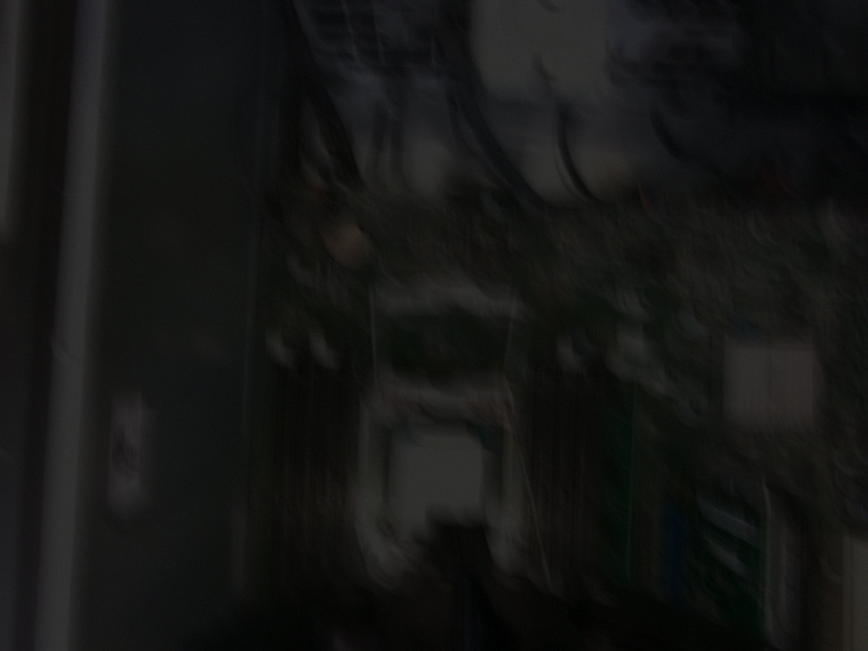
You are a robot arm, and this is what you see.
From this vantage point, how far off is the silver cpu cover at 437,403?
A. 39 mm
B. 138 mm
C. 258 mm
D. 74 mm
C. 258 mm
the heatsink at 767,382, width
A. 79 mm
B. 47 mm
B. 47 mm
